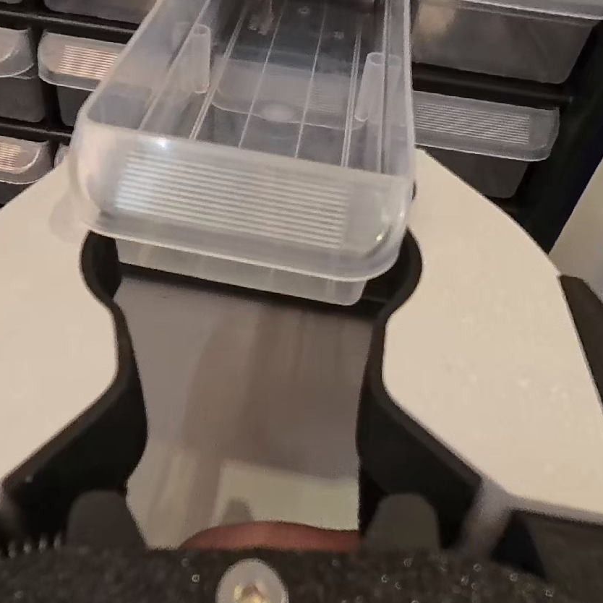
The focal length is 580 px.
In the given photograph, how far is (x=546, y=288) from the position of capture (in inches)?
3.59

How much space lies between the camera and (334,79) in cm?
15.0

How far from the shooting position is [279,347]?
24.4 centimetres

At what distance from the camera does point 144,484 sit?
20.0 cm

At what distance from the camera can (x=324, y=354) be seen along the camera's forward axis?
24.5 cm
